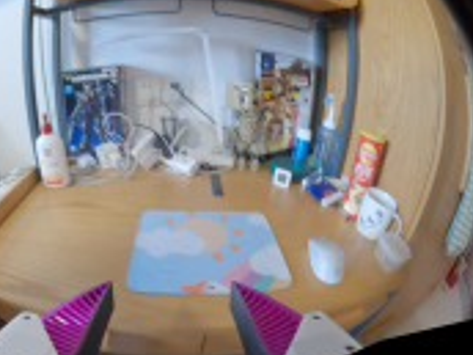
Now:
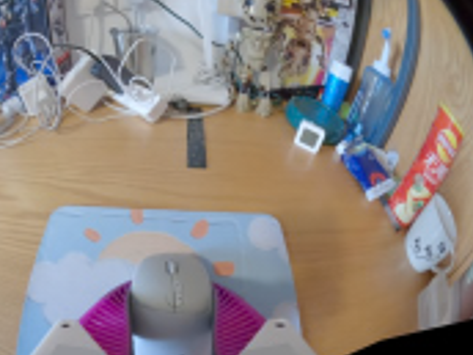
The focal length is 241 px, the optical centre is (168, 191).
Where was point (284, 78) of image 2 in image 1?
[267, 146]
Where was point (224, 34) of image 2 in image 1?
[228, 121]
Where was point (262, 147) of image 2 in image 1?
[254, 186]
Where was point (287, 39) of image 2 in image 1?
[267, 120]
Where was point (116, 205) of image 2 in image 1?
[179, 210]
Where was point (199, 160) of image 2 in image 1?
[219, 193]
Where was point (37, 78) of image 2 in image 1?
[109, 144]
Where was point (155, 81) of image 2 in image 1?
[189, 152]
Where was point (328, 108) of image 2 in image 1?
[298, 161]
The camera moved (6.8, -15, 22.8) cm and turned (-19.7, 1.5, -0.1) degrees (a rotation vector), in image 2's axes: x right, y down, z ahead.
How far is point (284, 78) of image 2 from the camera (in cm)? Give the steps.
Match in image 1: (267, 146)
Lens distortion: too large to triangulate
Depth by eye ~ 40.6 cm
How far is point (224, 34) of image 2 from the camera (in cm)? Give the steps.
Match in image 1: (228, 121)
Lens distortion: too large to triangulate
Depth by eye ~ 39.1 cm
